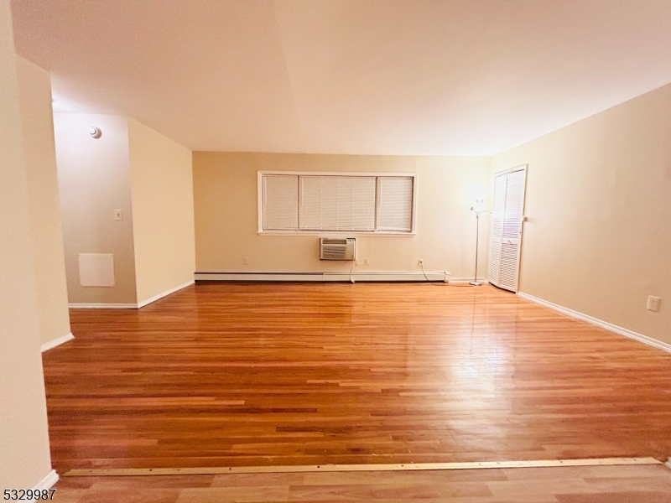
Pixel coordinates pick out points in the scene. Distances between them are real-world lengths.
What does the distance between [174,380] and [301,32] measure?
8.30ft

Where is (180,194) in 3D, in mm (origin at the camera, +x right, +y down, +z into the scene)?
(-2618, -972, 4129)

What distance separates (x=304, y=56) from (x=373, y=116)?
4.20ft

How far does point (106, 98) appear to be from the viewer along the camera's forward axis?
98.9 inches

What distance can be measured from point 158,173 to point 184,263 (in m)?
1.54

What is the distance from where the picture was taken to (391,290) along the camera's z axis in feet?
14.0

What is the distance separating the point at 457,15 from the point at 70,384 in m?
3.47

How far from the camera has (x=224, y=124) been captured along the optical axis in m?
3.20

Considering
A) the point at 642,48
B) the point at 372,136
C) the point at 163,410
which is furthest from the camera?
the point at 372,136

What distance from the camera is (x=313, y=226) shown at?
4.76 m

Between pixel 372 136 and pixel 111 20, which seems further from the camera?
pixel 372 136

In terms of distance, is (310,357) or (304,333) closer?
(310,357)

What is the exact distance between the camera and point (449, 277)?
15.8 ft

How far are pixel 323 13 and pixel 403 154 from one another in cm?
342

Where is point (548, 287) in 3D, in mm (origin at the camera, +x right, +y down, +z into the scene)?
(2990, 499, 3418)

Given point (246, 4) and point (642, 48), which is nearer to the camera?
point (246, 4)

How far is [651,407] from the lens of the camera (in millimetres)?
1482

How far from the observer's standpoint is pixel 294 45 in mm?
1774

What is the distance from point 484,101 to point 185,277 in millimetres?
4981

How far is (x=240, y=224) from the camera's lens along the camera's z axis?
183 inches

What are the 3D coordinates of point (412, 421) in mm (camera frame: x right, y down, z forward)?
(422, 933, 1341)

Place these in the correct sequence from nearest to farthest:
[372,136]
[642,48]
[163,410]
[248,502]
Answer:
[248,502] → [163,410] → [642,48] → [372,136]

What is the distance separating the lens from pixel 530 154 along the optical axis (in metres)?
3.74
